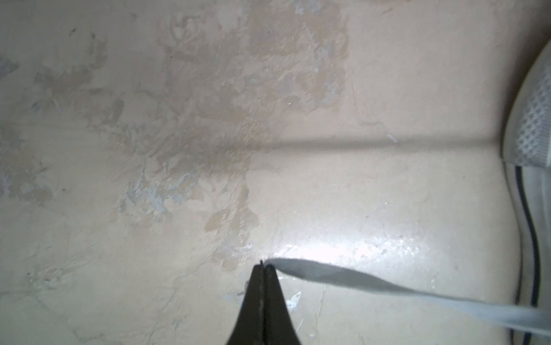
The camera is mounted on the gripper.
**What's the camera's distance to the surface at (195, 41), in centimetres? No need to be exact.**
15

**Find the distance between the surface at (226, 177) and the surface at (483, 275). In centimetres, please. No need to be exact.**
22

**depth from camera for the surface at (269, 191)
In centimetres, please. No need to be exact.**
16

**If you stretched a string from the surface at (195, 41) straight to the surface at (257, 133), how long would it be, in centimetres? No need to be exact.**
8

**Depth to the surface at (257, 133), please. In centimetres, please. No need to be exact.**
15

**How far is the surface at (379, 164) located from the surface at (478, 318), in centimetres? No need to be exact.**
15

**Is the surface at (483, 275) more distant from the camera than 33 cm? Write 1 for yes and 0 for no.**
0

